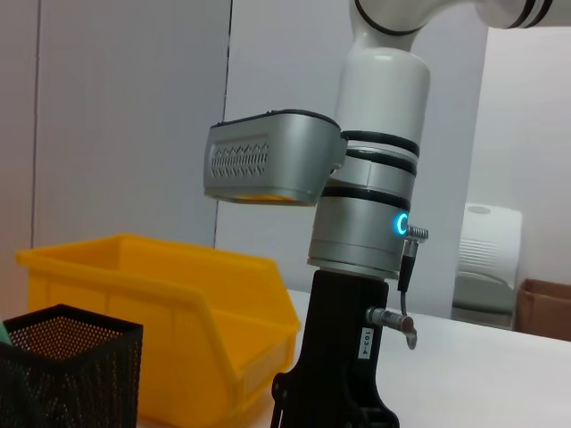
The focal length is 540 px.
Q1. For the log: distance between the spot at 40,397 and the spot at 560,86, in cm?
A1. Roughly 298.4 cm in a straight line.

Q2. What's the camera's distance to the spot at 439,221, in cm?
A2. Roughly 83.5 cm.

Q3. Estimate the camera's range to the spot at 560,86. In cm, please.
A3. Roughly 274.3 cm.

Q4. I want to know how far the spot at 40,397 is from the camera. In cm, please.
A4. Somewhere near 29.7 cm.

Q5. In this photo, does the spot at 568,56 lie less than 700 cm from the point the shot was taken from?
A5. yep

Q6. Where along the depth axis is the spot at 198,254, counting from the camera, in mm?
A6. About 548 mm from the camera.

